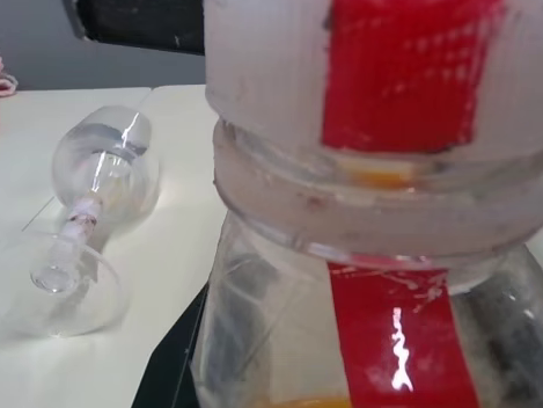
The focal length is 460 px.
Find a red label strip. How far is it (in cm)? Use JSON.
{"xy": [413, 16], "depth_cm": 5.5}
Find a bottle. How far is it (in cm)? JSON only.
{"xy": [388, 116], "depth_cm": 6.7}
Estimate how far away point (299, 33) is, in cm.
6.9
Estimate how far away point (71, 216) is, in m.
0.28
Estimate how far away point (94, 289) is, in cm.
26.0
